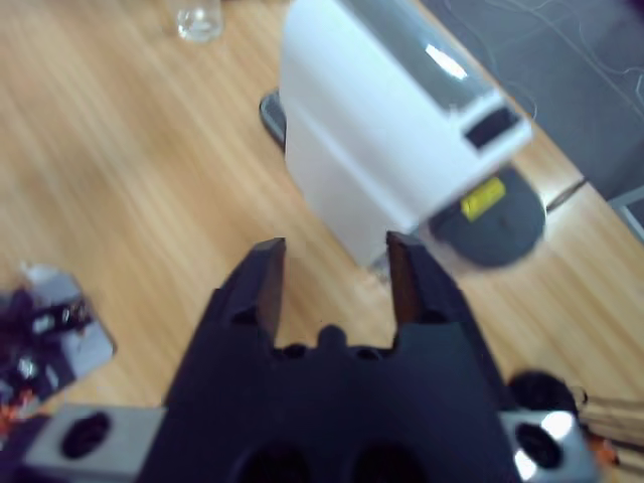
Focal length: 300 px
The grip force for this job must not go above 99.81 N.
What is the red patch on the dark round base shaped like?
The patch on the dark round base is yellow, not red, and it is roughly rectangular.
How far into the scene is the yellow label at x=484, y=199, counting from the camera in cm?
About 24.0 centimetres
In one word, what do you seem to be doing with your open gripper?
Reaching
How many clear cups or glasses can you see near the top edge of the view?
Just one
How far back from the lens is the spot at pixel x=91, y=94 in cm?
About 38.2 centimetres
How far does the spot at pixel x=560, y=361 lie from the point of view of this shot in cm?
About 39.6 centimetres
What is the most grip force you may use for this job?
You may use at most 99.81 N of grip force.
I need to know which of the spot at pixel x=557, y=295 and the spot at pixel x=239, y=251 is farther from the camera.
The spot at pixel x=557, y=295
